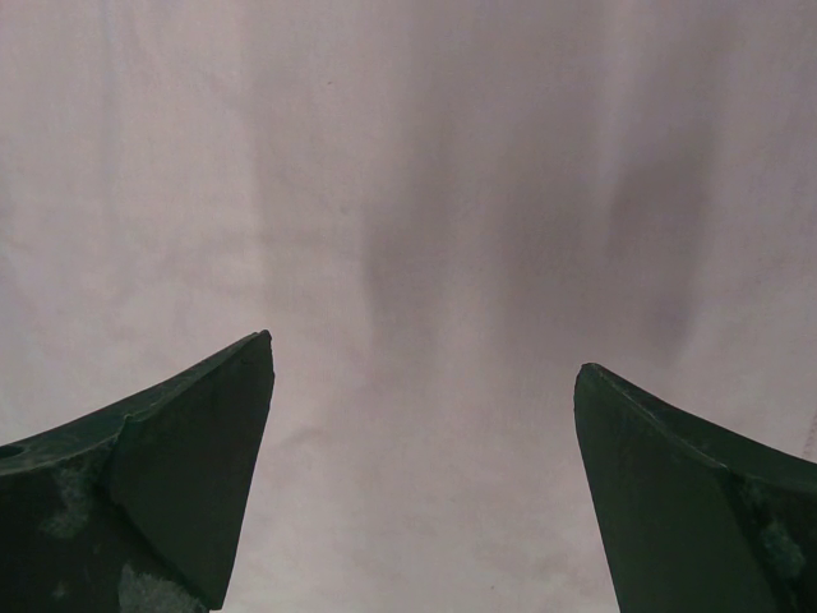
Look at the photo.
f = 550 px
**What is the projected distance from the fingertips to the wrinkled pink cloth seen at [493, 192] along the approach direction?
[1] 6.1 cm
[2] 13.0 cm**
[1] 6.1 cm

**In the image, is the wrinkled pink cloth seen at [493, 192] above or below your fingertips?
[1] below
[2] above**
[2] above

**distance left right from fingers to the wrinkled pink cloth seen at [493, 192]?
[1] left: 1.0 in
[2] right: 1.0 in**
[2] right: 1.0 in

